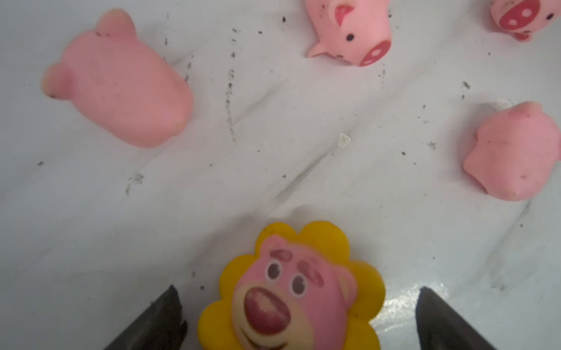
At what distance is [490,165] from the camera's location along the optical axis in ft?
0.36

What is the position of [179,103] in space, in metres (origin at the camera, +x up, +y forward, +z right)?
(0.023, 0.093, -0.034)

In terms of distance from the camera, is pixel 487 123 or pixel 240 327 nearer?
pixel 240 327

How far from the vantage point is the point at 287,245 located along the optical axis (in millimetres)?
92

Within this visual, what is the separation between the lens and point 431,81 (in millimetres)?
130

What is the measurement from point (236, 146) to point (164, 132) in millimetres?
31

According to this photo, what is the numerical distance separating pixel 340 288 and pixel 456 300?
0.238 ft

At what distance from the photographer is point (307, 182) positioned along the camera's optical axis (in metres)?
0.12

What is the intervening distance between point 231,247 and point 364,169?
0.215 feet

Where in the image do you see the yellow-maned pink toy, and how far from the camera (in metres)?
(295,317), 0.079 metres

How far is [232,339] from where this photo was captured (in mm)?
89

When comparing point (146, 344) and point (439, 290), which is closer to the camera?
point (146, 344)

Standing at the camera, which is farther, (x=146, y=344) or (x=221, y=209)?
(x=221, y=209)

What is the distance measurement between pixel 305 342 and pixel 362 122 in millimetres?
86

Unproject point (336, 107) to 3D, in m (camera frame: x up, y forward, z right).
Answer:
(0.030, 0.122, 0.027)

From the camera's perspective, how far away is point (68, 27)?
0.364 feet

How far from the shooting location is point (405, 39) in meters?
0.13

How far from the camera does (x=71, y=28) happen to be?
0.364 ft
